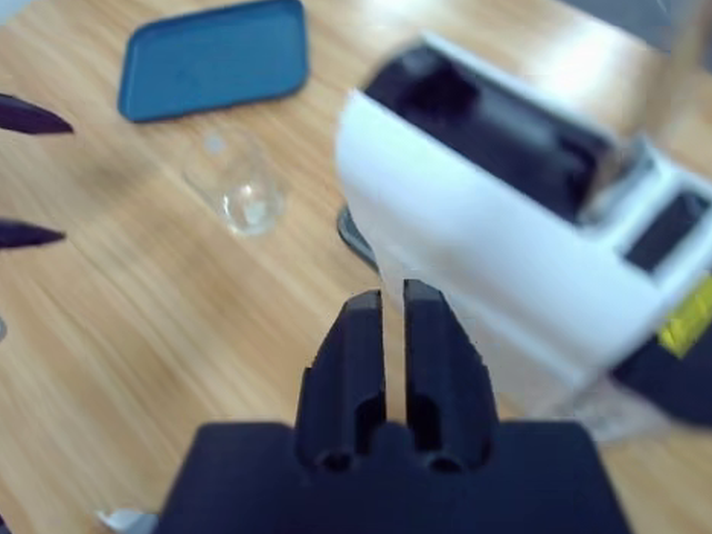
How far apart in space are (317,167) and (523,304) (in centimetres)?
34.3

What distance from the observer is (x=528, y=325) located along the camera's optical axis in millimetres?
234

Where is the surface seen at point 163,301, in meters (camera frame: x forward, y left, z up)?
(0.472, 0.193, -0.035)

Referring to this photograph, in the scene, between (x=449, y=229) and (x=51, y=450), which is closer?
(x=449, y=229)

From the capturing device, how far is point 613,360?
20.4 cm

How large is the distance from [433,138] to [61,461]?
43.1 centimetres

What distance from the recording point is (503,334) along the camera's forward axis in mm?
260

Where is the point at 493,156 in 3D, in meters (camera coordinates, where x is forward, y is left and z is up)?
(0.217, -0.065, 0.052)

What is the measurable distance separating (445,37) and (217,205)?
339 mm

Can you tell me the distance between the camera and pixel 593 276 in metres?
0.190

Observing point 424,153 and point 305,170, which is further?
point 305,170

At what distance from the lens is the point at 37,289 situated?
50.7 centimetres

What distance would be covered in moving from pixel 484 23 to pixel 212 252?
42.2 centimetres

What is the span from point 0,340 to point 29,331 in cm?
3.3

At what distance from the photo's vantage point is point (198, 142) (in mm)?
562

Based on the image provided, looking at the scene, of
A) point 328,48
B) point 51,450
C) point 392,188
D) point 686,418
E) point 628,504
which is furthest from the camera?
point 328,48

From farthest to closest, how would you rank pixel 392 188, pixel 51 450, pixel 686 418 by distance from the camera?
pixel 51 450 → pixel 392 188 → pixel 686 418

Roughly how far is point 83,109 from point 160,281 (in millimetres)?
294

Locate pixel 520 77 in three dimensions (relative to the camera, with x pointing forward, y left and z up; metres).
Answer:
(0.525, -0.187, 0.214)

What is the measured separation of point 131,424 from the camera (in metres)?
0.418

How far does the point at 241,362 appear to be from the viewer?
427 mm

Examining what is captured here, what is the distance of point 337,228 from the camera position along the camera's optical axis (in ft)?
1.472

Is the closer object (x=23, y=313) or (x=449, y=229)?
(x=449, y=229)
